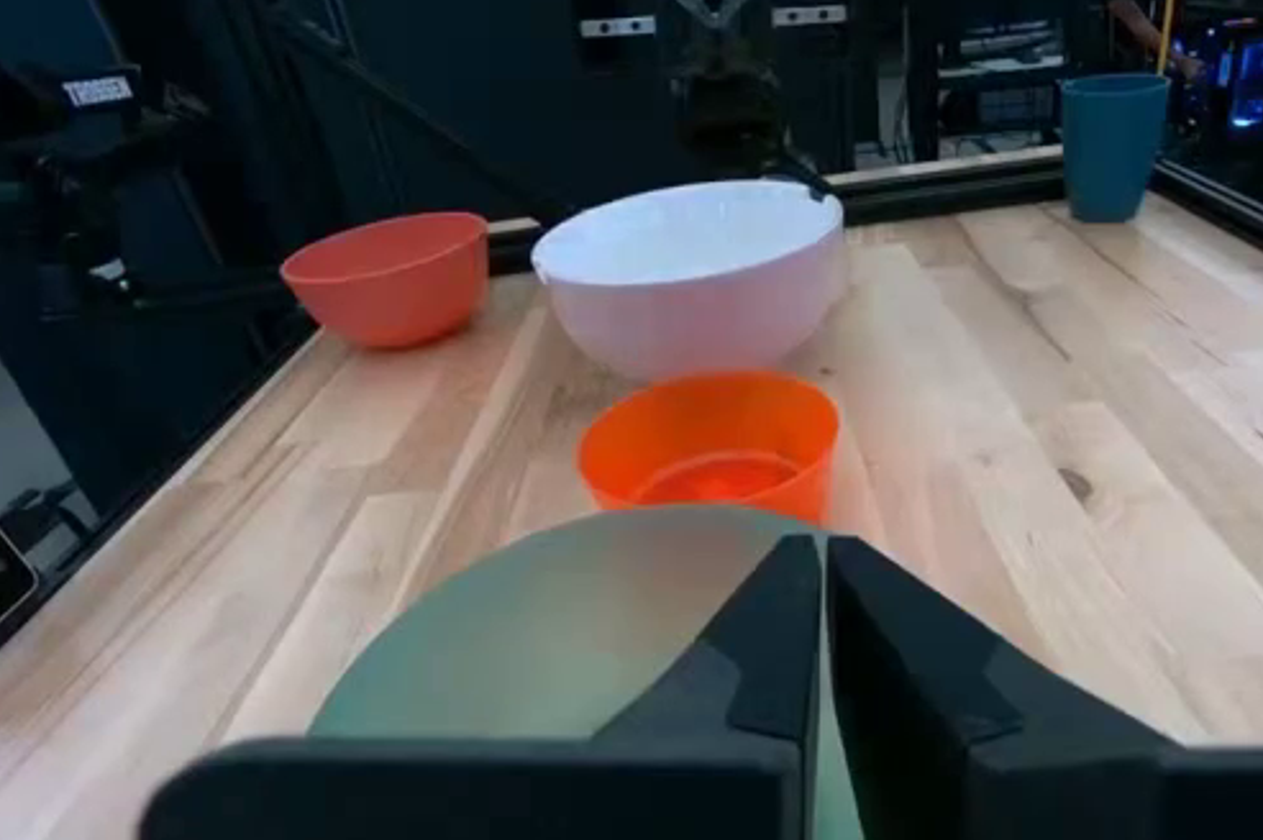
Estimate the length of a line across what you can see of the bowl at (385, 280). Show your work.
Real size ≈ 12.5 cm
Edge pixels: (303, 302), (484, 266)
Size in pixels = sqrt((484 - 303)^2 + (302 - 266)^2) = 185 px
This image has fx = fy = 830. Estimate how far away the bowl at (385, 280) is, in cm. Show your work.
Distance = focal length * real size / size in pixels = 830 * 12.5 / 185 = 56.1 cm
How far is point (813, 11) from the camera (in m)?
0.533
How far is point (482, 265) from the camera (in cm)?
63.2
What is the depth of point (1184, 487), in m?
0.368
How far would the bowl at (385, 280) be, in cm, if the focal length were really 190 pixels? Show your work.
Distance = focal length * real size / size in pixels = 190 * 12.5 / 185 = 12.8 cm
